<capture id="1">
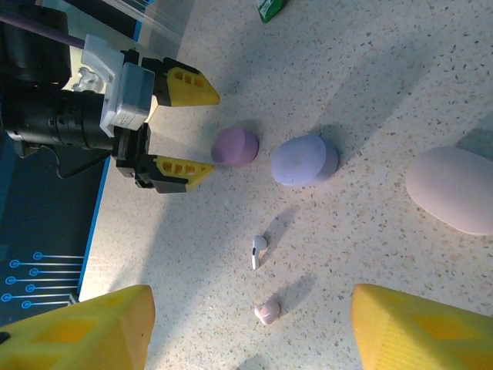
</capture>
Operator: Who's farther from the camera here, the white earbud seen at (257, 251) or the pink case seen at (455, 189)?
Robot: The white earbud.
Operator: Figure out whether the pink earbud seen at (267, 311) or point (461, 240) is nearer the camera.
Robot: Point (461, 240).
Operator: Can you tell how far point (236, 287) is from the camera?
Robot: 316 millimetres.
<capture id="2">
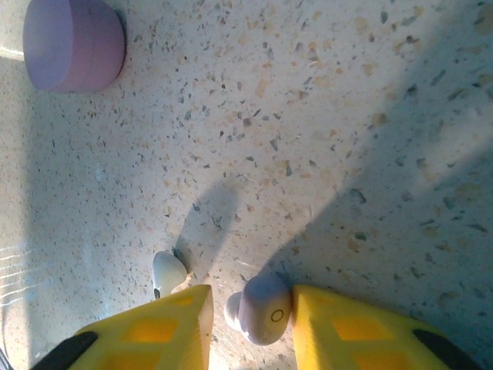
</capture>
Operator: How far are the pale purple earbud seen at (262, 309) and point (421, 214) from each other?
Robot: 49 millimetres.
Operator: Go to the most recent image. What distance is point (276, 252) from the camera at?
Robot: 97 millimetres.
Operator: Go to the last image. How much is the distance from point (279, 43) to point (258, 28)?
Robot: 10 millimetres.
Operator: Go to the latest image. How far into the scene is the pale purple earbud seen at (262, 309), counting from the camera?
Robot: 86 millimetres.
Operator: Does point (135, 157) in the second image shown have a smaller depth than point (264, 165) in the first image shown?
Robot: Yes.
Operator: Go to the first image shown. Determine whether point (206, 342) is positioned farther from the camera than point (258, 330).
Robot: Yes.
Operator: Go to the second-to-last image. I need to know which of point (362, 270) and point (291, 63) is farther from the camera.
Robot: Point (291, 63).
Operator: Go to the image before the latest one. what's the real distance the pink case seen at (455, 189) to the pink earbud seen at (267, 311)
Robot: 175 millimetres.
